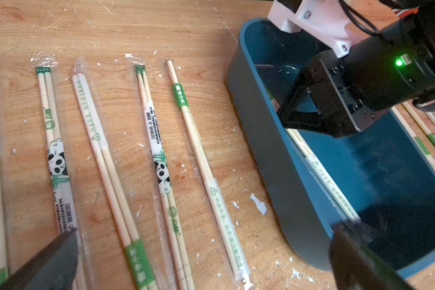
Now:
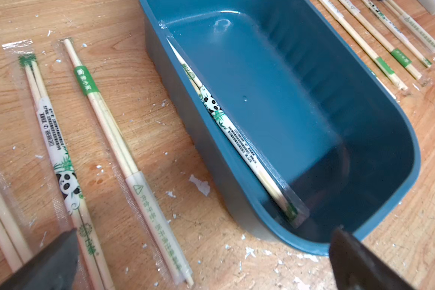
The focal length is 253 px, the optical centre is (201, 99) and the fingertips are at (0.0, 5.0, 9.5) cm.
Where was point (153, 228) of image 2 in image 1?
[222, 227]
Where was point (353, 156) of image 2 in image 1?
[391, 216]
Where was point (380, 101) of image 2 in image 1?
[422, 173]
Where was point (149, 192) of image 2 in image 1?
[221, 197]
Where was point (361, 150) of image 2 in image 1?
[399, 212]
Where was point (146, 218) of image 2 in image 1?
[217, 217]
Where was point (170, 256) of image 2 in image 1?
[234, 254]
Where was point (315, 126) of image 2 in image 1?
[358, 181]
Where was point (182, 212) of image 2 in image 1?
[242, 222]
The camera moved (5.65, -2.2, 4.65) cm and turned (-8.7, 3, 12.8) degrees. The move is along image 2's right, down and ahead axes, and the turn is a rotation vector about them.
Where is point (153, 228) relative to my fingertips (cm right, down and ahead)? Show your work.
In image 1: (222, 227)
Lens distortion: small
With the camera's turn undone = (222, 227) rotated by (8.7, -3, -12.8) degrees = (230, 176)
Shift in x = 230 - 153 = 77 px
Pixels from centre = 230 - 201 = 29 px
Depth = (focal length * move right - pixels from centre * move ahead) / shift = (253 * 5.65 - 29 * 4.65) / 77 = (1429.45 - 134.85) / 77 = 1294.6 / 77 = 16.8 cm
Right of the camera: about -3.2 cm
Down from the camera: about 8.1 cm
From the fingertips = (right, down, depth) - fingertips = (-3.2, 8.1, 16.8) - (0.0, 5.0, 9.5) = (-3.2, 3.1, 7.3) cm
If I closed now, would that point be between the fingertips? no
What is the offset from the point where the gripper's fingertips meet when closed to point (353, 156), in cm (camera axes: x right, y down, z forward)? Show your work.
In image 1: (391, 216)
Lens distortion: small, but non-square pixels can throw off triangulation
Depth by eye: about 24.2 cm
Right of the camera: about 14.6 cm
Down from the camera: about 5.1 cm
From the fingertips = (right, down, depth) - fingertips = (14.6, 5.1, 24.2) - (0.0, 5.0, 9.5) = (14.6, 0.1, 14.7) cm
If I closed now, would that point be between the fingertips? no
